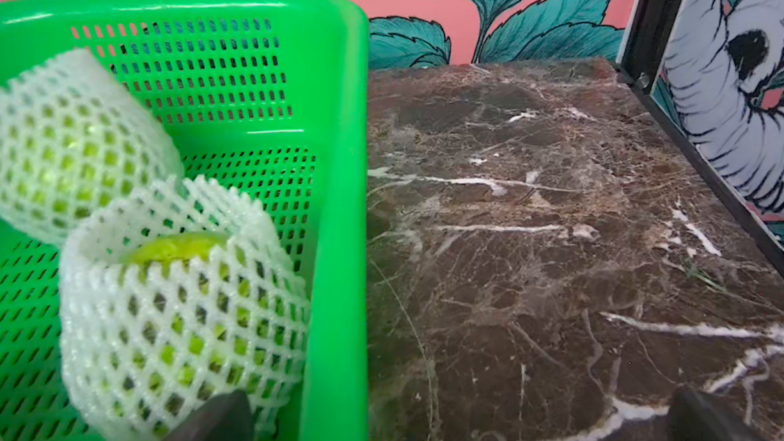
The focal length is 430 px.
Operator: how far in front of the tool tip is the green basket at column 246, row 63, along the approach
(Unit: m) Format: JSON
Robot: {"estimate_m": 0.250}
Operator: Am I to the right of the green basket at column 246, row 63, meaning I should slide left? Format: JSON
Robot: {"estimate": true}
